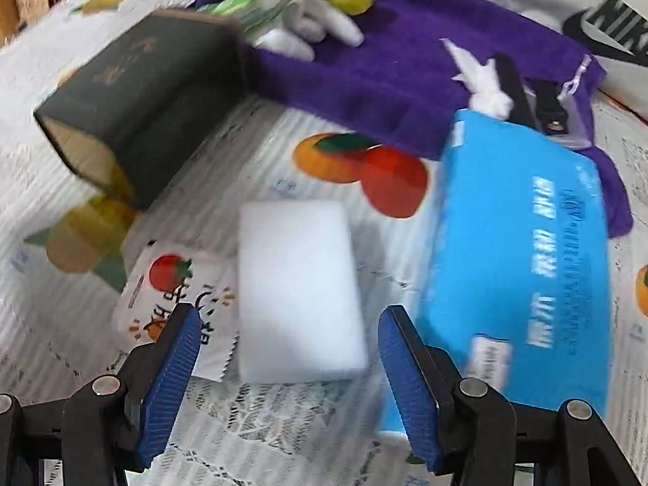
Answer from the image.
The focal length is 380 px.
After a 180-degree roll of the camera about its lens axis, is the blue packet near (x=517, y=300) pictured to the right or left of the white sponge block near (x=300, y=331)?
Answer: left
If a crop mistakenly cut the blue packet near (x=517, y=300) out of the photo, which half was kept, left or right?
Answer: left
